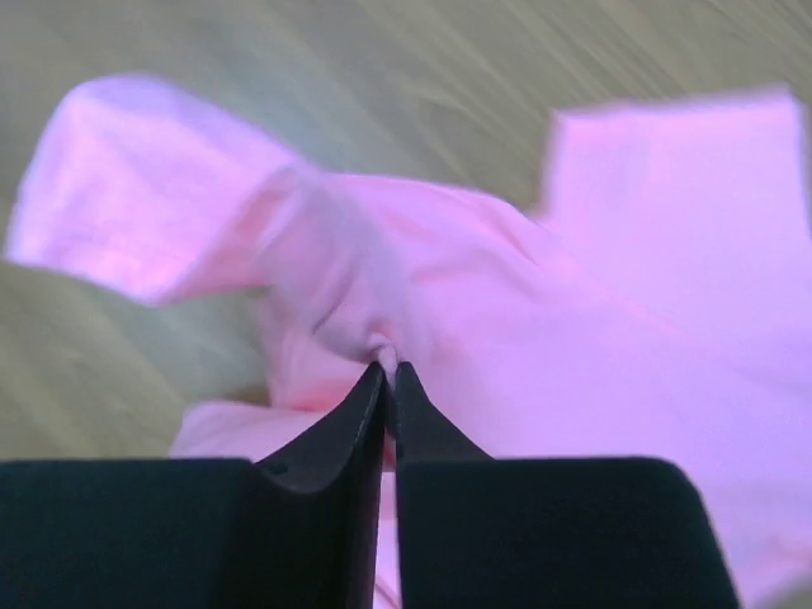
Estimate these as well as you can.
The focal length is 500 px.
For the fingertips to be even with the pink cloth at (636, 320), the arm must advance 11.6 cm.
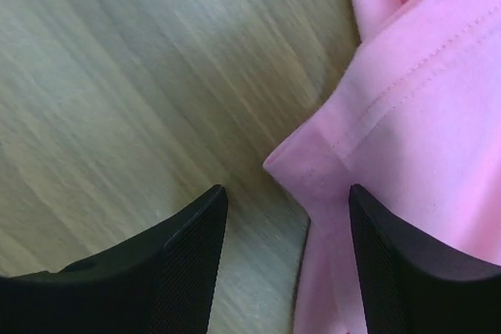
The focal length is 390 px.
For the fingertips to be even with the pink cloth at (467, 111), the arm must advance 1.9 cm.
